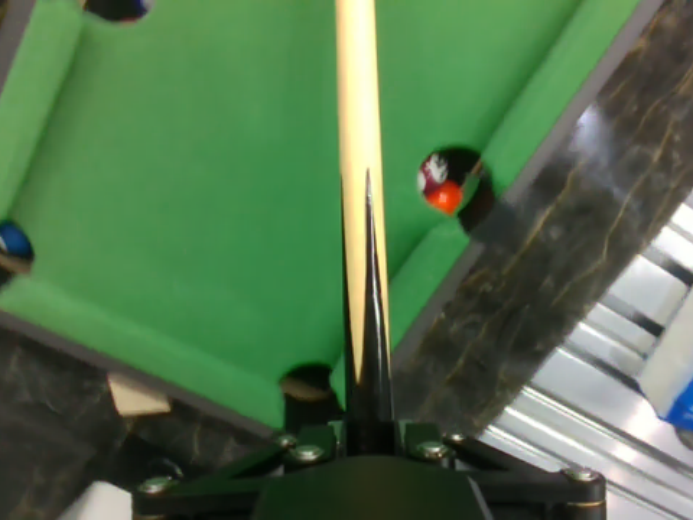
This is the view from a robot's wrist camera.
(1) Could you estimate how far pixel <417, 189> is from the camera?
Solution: about 31.6 centimeters
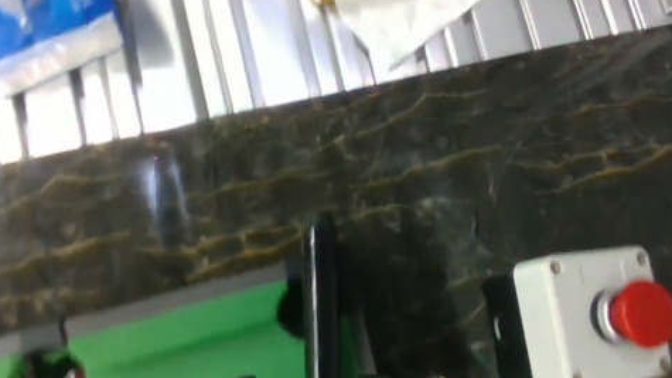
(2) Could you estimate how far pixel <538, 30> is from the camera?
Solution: about 46.6 centimeters
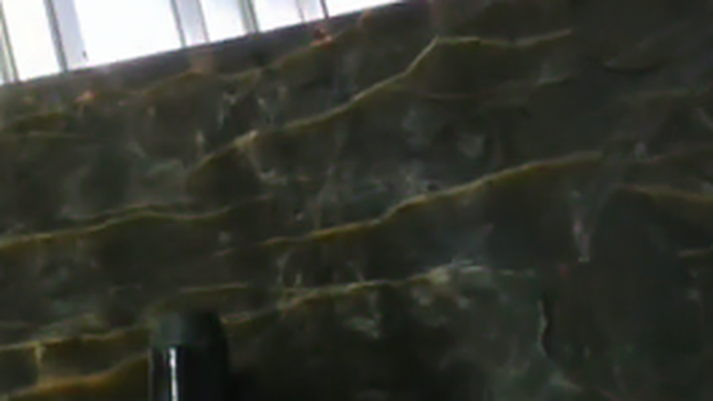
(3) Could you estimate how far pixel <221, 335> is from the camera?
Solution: about 28.5 centimeters
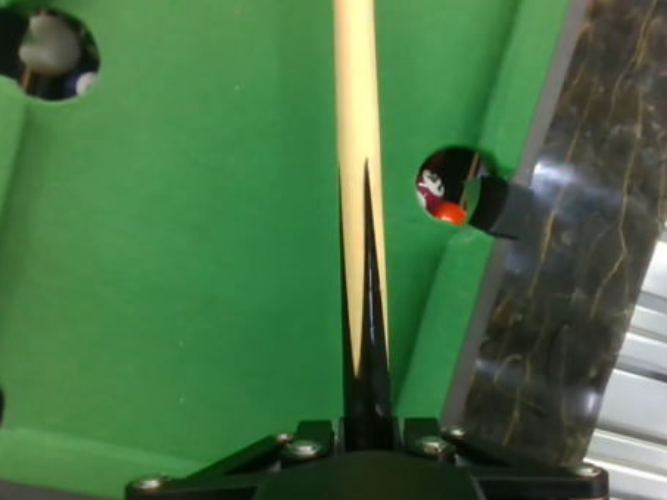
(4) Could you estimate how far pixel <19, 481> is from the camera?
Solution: about 26.7 centimeters
